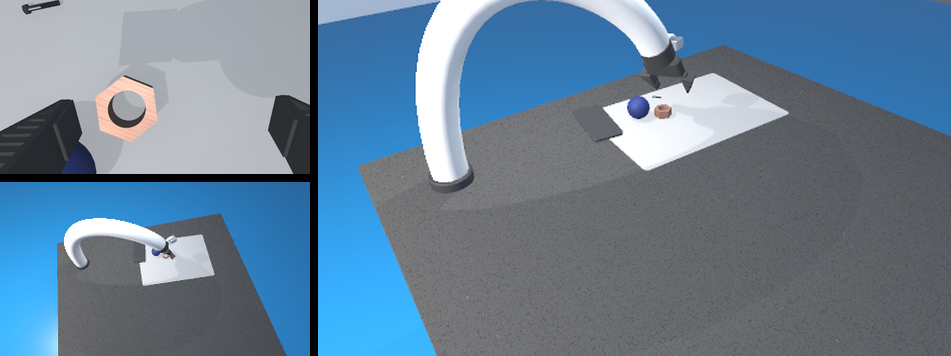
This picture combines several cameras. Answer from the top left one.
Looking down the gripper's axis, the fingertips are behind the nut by four centimetres.
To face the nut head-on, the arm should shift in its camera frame down.
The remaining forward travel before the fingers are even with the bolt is eight centimetres.
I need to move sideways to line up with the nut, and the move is four centimetres left.
